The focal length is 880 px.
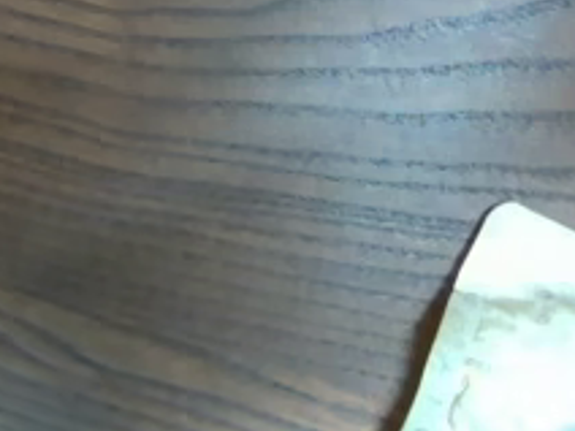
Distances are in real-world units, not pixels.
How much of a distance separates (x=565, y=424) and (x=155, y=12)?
149 millimetres

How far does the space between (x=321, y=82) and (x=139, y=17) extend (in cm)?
5.2

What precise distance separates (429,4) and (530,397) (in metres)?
0.104

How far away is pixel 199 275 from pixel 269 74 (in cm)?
5.8

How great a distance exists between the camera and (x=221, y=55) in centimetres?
23.6

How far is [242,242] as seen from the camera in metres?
0.244

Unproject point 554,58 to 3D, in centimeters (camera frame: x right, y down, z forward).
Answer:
(6.8, -4.2, 24.5)

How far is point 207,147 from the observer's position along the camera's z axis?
9.42 inches

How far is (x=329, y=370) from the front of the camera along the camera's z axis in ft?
0.824

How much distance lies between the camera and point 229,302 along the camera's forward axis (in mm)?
246

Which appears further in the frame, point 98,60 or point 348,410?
point 348,410

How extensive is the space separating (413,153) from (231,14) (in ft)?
0.199

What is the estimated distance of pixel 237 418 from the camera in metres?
0.250

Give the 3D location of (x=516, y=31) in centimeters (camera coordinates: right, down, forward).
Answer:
(5.8, -4.9, 24.3)

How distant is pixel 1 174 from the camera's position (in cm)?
23.4

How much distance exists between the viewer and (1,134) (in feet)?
0.764

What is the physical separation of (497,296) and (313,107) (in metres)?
0.069

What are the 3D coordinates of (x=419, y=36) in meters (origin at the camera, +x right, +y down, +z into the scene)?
(0.034, -0.048, 0.241)

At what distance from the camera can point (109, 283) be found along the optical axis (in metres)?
0.242
